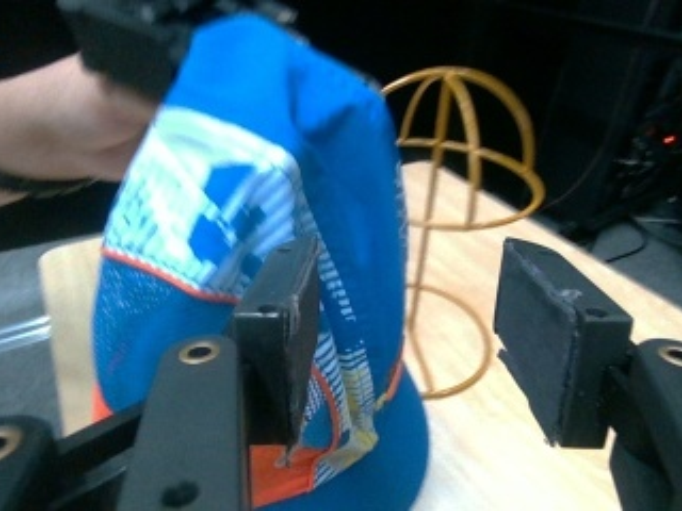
need distance the point at (578, 460) to the point at (625, 162)
(A) 351.5 cm
(B) 164.5 cm
(B)
What is the distance between the camera and the point at (239, 467)?
(A) 1.4 cm
(B) 3.2 cm
(C) 4.8 cm
(D) 2.1 cm
(C)
Which of the point at (135, 177) and the point at (518, 480) is the camera farther from?
(A) the point at (518, 480)
(B) the point at (135, 177)
(A)
Work out whether the point at (625, 162) or the point at (578, 460) is the more distant one.
(A) the point at (578, 460)
(B) the point at (625, 162)
(B)
